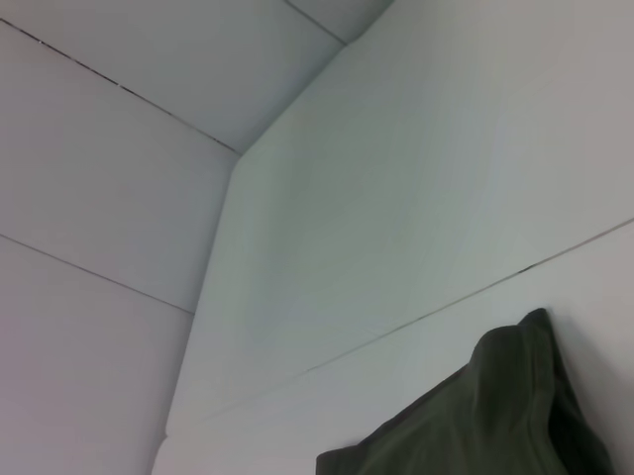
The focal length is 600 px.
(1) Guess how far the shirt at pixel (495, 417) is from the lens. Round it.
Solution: Approx. 40cm
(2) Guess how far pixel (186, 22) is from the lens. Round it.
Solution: Approx. 102cm
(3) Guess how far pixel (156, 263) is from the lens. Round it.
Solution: Approx. 108cm
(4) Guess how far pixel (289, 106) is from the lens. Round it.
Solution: Approx. 115cm
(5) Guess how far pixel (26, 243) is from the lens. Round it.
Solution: Approx. 97cm
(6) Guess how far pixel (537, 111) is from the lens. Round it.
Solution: Approx. 53cm
